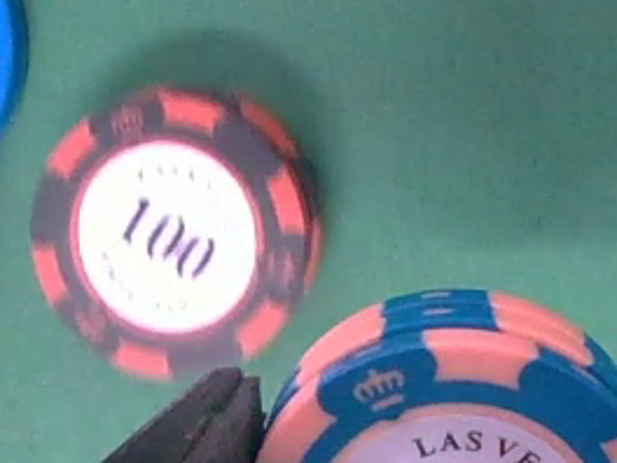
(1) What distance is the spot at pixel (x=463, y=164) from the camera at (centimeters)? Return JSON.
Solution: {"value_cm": 13.1}
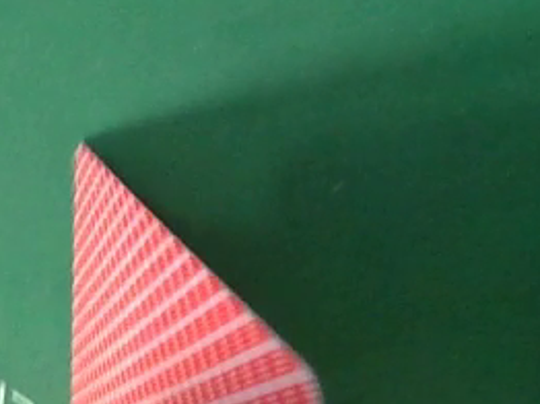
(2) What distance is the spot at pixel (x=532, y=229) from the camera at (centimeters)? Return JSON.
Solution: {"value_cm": 9.7}
